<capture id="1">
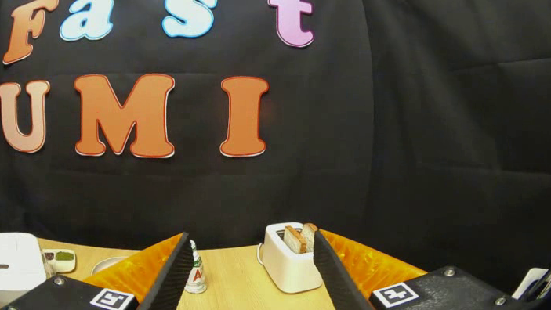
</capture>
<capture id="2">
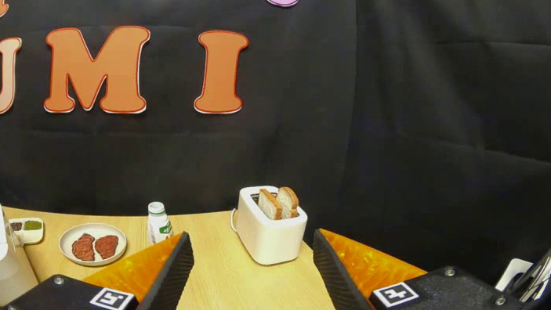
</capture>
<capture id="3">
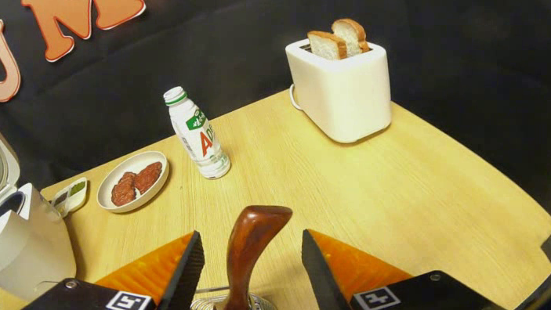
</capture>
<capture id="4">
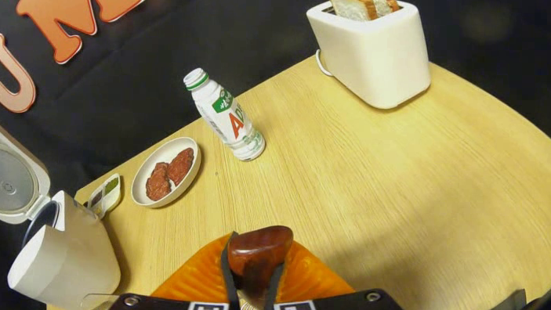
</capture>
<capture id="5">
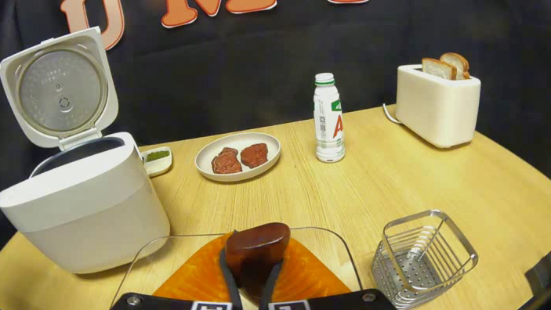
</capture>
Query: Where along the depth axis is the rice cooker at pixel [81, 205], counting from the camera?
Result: about 22.1 centimetres
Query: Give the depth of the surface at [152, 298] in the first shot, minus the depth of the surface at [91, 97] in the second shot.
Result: -51.5 centimetres
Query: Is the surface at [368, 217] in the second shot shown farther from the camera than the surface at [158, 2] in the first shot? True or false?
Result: true
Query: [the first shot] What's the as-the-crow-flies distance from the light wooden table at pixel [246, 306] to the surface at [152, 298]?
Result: about 56.8 centimetres
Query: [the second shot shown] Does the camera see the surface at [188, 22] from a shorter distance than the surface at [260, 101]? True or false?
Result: true
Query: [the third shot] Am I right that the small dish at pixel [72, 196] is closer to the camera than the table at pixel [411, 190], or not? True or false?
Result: false
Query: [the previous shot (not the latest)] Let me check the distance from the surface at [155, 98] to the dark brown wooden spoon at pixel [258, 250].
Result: about 68.3 centimetres
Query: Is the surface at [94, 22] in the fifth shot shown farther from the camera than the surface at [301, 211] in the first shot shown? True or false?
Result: false
